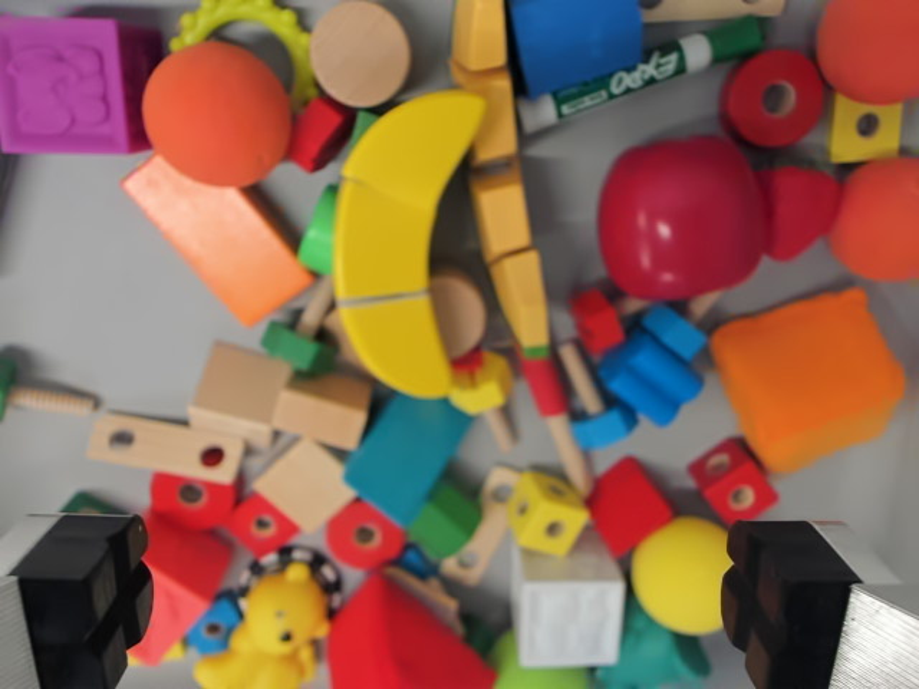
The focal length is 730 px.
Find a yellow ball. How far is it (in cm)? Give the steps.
Location: (682, 573)
Edge pixels: (670, 629), (688, 516)
Apparent size = sqrt((688 - 670)**2 + (629 - 516)**2) = 114 px
Physical size ~ 6.2 cm
Distance from the camera = focal length * physical size / apparent size = 730 * 6.2 / 114 = 39.7 cm
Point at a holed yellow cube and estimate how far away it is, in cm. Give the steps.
Location: (549, 514)
Edge pixels: (510, 499), (582, 529)
Apparent size = sqrt((582 - 510)**2 + (529 - 499)**2) = 78 px
Physical size ~ 4.3 cm
Distance from the camera = focal length * physical size / apparent size = 730 * 4.3 / 78 = 40.2 cm
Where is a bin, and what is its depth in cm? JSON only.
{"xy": [65, 289], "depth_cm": 38.4}
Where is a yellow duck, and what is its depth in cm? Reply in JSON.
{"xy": [280, 625], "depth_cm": 41.1}
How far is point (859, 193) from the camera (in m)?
0.355
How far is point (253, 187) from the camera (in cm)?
36.8
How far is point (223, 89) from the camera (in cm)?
29.5
